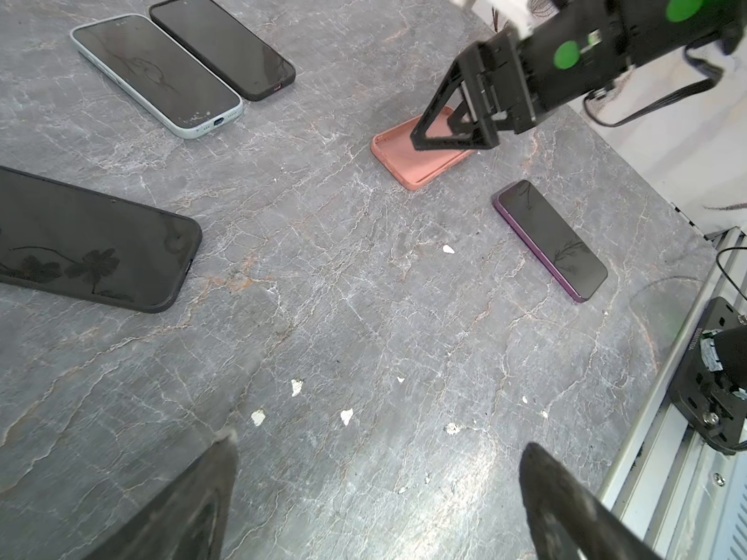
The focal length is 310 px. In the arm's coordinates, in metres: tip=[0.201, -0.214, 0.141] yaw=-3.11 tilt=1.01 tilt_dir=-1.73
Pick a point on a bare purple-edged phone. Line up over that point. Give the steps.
Bare purple-edged phone: pixel (522, 205)
Going straight down, the gripper lands at: (315, 463)
Offset right in the image ≈ 0.221 m
Offset up in the image ≈ 0.249 m
Image right, in the arm's axes = (cos(yaw), sin(yaw)) = (cos(-3.11), sin(-3.11)) = (-1.000, -0.032)
Image up, in the arm's axes = (-sin(yaw), cos(yaw)) = (0.032, -1.000)
Move = offset right × image right + offset up × image up = 0.221 × (-1.000, -0.032) + 0.249 × (0.032, -1.000) = (-0.213, -0.256) m
New position = tip + move = (0.201, -0.214) + (-0.213, -0.256) = (-0.012, -0.470) m
Length of the move = √((-0.213)² + (-0.256)²) = 0.333 m
Lined up before the move (within 0.02 m)? 0.333 ≥ 0.02, so no
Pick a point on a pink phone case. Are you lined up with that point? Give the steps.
Pink phone case: pixel (412, 166)
Going straight down, the gripper lands at: (315, 463)
Offset right in the image ≈ 0.086 m
Offset up in the image ≈ 0.275 m
Image right, in the arm's axes = (cos(yaw), sin(yaw)) = (cos(-3.11), sin(-3.11)) = (-1.000, -0.032)
Image up, in the arm's axes = (-sin(yaw), cos(yaw)) = (0.032, -1.000)
Move = offset right × image right + offset up × image up = 0.086 × (-1.000, -0.032) + 0.275 × (0.032, -1.000) = (-0.077, -0.278) m
New position = tip + move = (0.201, -0.214) + (-0.077, -0.278) = (0.124, -0.492) m
Length of the move = √((-0.077)² + (-0.278)²) = 0.288 m
Lined up (within 0.02 m)? 0.288 ≥ 0.02, so no
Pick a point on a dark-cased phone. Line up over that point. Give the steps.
Dark-cased phone: pixel (11, 226)
Going straight down, the gripper lands at: (315, 463)
Offset right in the image ≈ -0.216 m
Offset up in the image ≈ 0.133 m
Image right, in the arm's axes = (cos(yaw), sin(yaw)) = (cos(-3.11), sin(-3.11)) = (-1.000, -0.032)
Image up, in the arm's axes = (-sin(yaw), cos(yaw)) = (0.032, -1.000)
Move = offset right × image right + offset up × image up = -0.216 × (-1.000, -0.032) + 0.133 × (0.032, -1.000) = (0.220, -0.126) m
New position = tip + move = (0.201, -0.214) + (0.220, -0.126) = (0.421, -0.340) m
Length of the move = √(0.220² + (-0.126)²) = 0.254 m
Lined up before the move (within 0.02 m)? 0.254 ≥ 0.02, so no
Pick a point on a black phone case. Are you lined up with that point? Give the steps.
Black phone case: pixel (11, 170)
Going straight down, the gripper lands at: (315, 463)
Offset right in the image ≈ -0.231 m
Offset up in the image ≈ 0.172 m
Image right, in the arm's axes = (cos(yaw), sin(yaw)) = (cos(-3.11), sin(-3.11)) = (-1.000, -0.032)
Image up, in the arm's axes = (-sin(yaw), cos(yaw)) = (0.032, -1.000)
Move = offset right × image right + offset up × image up = -0.231 × (-1.000, -0.032) + 0.172 × (0.032, -1.000) = (0.237, -0.165) m
New position = tip + move = (0.201, -0.214) + (0.237, -0.165) = (0.438, -0.379) m
Length of the move = √(0.237² + (-0.165)²) = 0.289 m
Lined up (within 0.02 m)? 0.289 ≥ 0.02, so no
